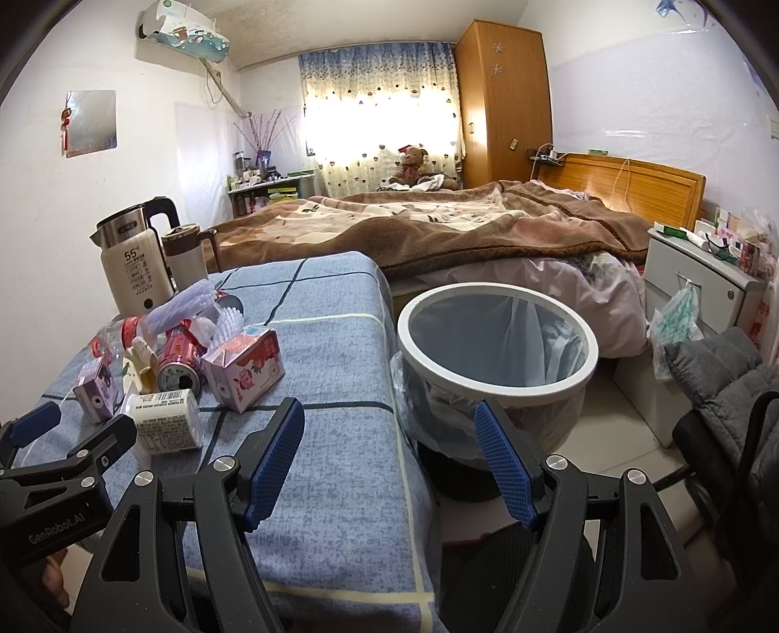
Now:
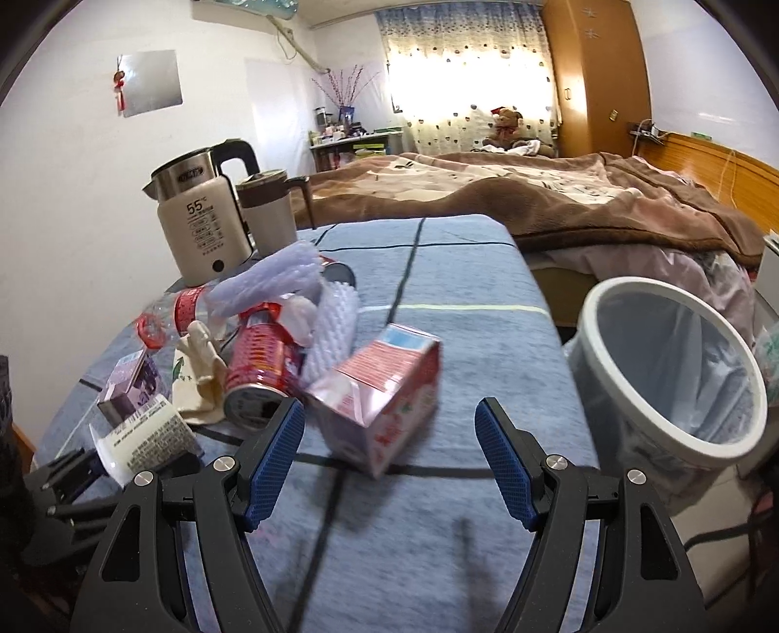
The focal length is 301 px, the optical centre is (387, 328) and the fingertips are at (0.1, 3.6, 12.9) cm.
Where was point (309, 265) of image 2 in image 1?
[207, 295]
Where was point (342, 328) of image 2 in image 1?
[227, 334]
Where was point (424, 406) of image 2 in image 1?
[271, 374]
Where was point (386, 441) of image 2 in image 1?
[242, 385]
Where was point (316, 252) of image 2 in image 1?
[215, 288]
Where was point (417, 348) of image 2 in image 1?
[259, 335]
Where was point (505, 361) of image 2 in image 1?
[330, 347]
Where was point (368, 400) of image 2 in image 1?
[228, 357]
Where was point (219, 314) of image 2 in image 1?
[153, 331]
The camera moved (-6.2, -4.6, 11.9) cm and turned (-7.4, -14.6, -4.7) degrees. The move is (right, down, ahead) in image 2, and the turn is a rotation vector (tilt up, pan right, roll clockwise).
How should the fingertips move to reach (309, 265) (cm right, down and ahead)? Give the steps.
In image 1: (207, 295)
Lens distortion: too large to triangulate
Depth by eye ≈ 20.3 cm
Right of the camera ≈ -5.4 cm
Down from the camera ≈ -4.4 cm
Offset = (right, down, depth) - fingertips = (-5.4, -4.4, 20.3) - (0.1, 3.6, 12.9) = (-5.5, -8.0, 7.4) cm
Between the fingers? no
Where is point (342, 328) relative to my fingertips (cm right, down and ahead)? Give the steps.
In image 1: (227, 334)
Lens distortion: large, but it has little effect on this depth
With the camera's turn undone = (227, 334) rotated by (7.4, 14.6, 4.7) degrees = (316, 287)
Shift in y = 287 - 328 = -41 px
Pixels from centre = 287 - 328 = -41 px
Depth = (focal length × move down - pixels from centre × move ahead) / shift = (301 × (-4.6) - (-41) × 11.9) / (-41) = (-1384.6 - (-487.9)) / (-41) = -896.7 / (-41) = 21.9 cm
Right of the camera = (x - centre x) × depth / focal length = (342 - 387) × 21.9 / 301 = -3.3 cm
Down from the camera = (y - centre y) × depth / focal length = (328 - 328) × 21.9 / 301 = 0.0 cm
Offset = (right, down, depth) - fingertips = (-3.3, 0.0, 21.9) - (0.1, 3.6, 12.9) = (-3.4, -3.6, 9.0) cm
Between the fingers? no
